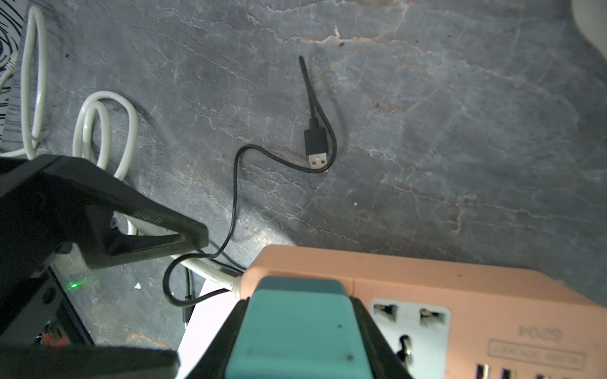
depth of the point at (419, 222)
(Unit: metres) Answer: 0.131 m
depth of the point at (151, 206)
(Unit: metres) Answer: 0.118 m
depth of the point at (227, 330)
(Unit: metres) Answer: 0.072 m
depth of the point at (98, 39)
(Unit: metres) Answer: 0.236 m
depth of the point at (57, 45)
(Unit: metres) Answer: 0.267 m
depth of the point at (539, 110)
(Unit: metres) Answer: 0.107 m
